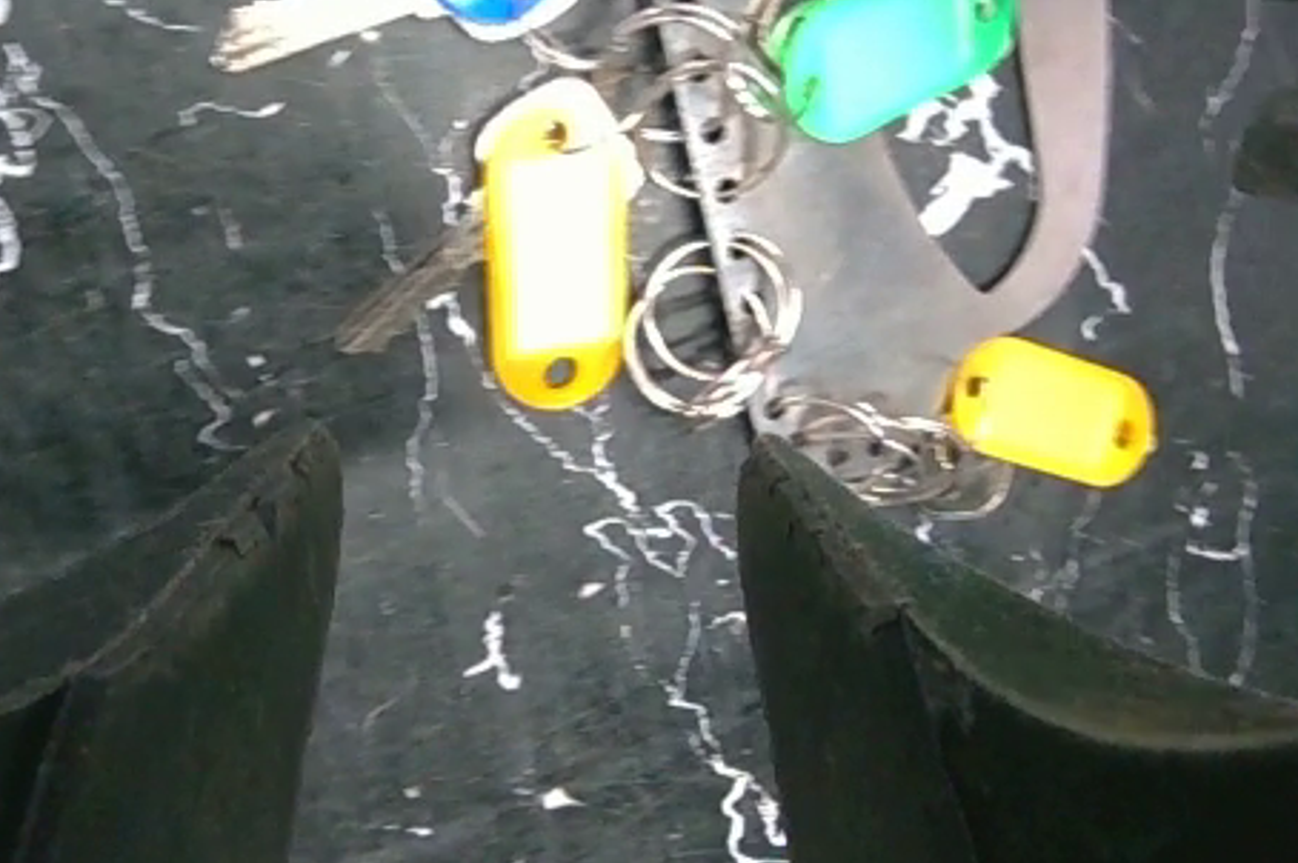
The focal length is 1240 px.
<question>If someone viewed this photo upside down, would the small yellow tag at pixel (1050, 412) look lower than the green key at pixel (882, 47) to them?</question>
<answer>no</answer>
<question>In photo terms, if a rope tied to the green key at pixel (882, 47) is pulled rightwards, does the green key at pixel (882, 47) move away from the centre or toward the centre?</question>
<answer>away from the centre</answer>
